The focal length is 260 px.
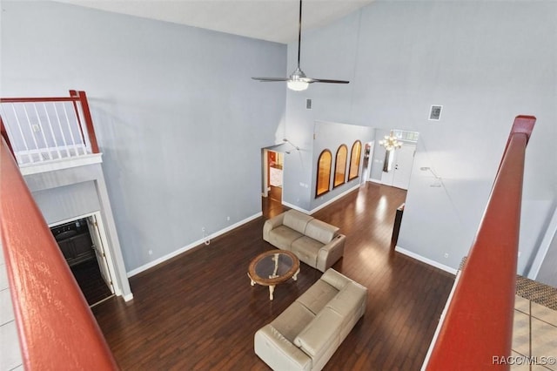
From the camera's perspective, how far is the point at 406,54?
5688 mm

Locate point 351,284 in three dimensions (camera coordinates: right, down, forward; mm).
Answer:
(1317, 1790, 4793)

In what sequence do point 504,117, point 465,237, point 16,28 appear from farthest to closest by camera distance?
1. point 465,237
2. point 504,117
3. point 16,28

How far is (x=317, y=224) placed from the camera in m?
6.64

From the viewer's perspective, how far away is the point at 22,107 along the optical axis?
3.96 metres

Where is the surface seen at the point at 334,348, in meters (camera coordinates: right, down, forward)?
(0.88, 2.55, 4.12)

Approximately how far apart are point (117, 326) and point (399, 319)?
511cm

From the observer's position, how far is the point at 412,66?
18.5ft

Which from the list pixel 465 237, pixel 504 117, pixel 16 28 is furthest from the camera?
pixel 465 237

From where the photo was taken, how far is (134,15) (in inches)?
186

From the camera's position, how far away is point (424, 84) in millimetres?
5551

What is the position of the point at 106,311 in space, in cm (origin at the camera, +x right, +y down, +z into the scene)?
(-325, 238, 500)

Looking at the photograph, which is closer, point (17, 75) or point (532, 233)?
point (17, 75)

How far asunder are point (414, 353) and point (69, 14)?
7654mm

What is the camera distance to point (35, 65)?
3.96 meters

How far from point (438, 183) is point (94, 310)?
7516 millimetres

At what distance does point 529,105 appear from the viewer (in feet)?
15.2

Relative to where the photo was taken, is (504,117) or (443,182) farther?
(443,182)

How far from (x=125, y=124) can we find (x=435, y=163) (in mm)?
6457

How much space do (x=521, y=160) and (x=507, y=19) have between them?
5.27 meters

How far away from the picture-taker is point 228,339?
4.50m

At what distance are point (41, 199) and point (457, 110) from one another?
7542mm
